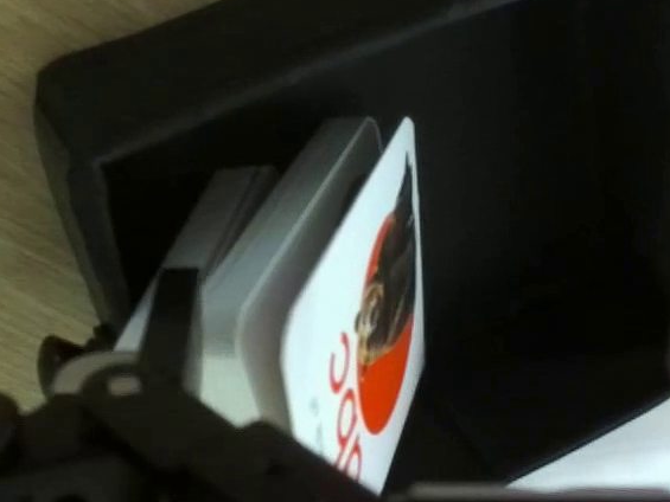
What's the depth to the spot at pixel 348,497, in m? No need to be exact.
0.09m

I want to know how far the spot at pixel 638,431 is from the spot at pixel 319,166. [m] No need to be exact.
0.17m

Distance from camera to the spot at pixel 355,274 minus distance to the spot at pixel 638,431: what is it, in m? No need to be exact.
-0.12m

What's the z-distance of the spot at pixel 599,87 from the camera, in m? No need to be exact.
0.27m

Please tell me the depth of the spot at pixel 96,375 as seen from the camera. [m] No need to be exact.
0.12m

